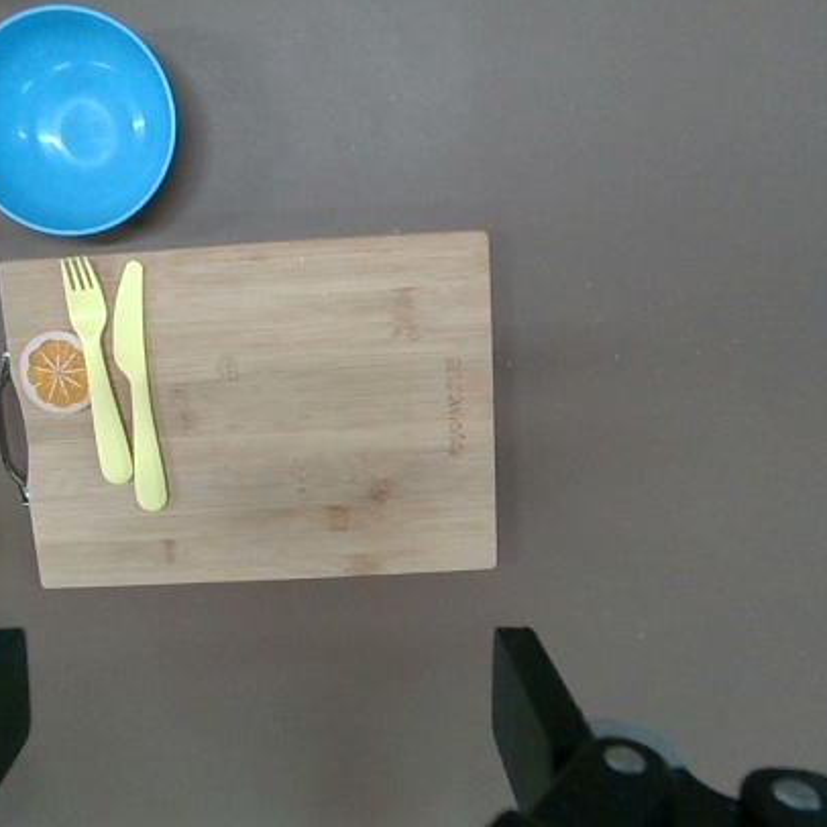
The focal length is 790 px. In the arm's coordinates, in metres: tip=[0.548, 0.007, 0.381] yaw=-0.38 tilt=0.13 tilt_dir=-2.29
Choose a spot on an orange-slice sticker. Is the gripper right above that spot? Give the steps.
Orange-slice sticker: at (56, 373)
Going straight down, the gripper lands at: (320, 323)
Error right in the image ~ -0.180 m
Error up in the image ~ -0.032 m
Image right, in the arm's axes = (cos(yaw), sin(yaw)) = (cos(-0.38), sin(-0.38)) = (0.929, -0.371)
Image up, in the arm's axes = (-sin(yaw), cos(yaw)) = (0.371, 0.929)
Move = error right * image right + error up * image up = -0.180 * (0.929, -0.371) + (-0.032) * (0.371, 0.929) = (-0.179, 0.037) m
New position = tip + move = (0.548, 0.007) + (-0.179, 0.037) = (0.369, 0.044) m
Length of the move = sqrt((-0.179)**2 + 0.037**2) = 0.183 m
Lined up (within 0.02 m)? 0.183 >= 0.02, so no
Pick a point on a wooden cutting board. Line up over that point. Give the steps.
Wooden cutting board: at (326, 410)
Going straight down, the gripper lands at: (320, 323)
Error right in the image ~ 0.003 m
Error up in the image ~ -0.059 m
Image right, in the arm's axes = (cos(yaw), sin(yaw)) = (cos(-0.38), sin(-0.38)) = (0.929, -0.371)
Image up, in the arm's axes = (-sin(yaw), cos(yaw)) = (0.371, 0.929)
Move = error right * image right + error up * image up = 0.003 * (0.929, -0.371) + (-0.059) * (0.371, 0.929) = (-0.019, -0.056) m
New position = tip + move = (0.548, 0.007) + (-0.019, -0.056) = (0.529, -0.049) m
Length of the move = sqrt((-0.019)**2 + (-0.056)**2) = 0.059 m
Lined up already (within 0.02 m)? 0.059 >= 0.02, so no
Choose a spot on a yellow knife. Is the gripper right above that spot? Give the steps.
Yellow knife: at (141, 386)
Going straight down, the gripper lands at: (320, 323)
Error right in the image ~ -0.122 m
Error up in the image ~ -0.041 m
Image right, in the arm's axes = (cos(yaw), sin(yaw)) = (cos(-0.38), sin(-0.38)) = (0.929, -0.371)
Image up, in the arm's axes = (-sin(yaw), cos(yaw)) = (0.371, 0.929)
Move = error right * image right + error up * image up = -0.122 * (0.929, -0.371) + (-0.041) * (0.371, 0.929) = (-0.129, 0.007) m
New position = tip + move = (0.548, 0.007) + (-0.129, 0.007) = (0.419, 0.014) m
Length of the move = sqrt((-0.129)**2 + 0.007**2) = 0.129 m
Lined up (within 0.02 m)? 0.129 >= 0.02, so no
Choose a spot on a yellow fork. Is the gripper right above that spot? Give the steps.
Yellow fork: at (98, 369)
Going straight down, the gripper lands at: (320, 323)
Error right in the image ~ -0.149 m
Error up in the image ~ -0.028 m
Image right, in the arm's axes = (cos(yaw), sin(yaw)) = (cos(-0.38), sin(-0.38)) = (0.929, -0.371)
Image up, in the arm's axes = (-sin(yaw), cos(yaw)) = (0.371, 0.929)
Move = error right * image right + error up * image up = -0.149 * (0.929, -0.371) + (-0.028) * (0.371, 0.929) = (-0.149, 0.029) m
New position = tip + move = (0.548, 0.007) + (-0.149, 0.029) = (0.399, 0.036) m
Length of the move = sqrt((-0.149)**2 + 0.029**2) = 0.152 m
Lined up (within 0.02 m)? 0.152 >= 0.02, so no
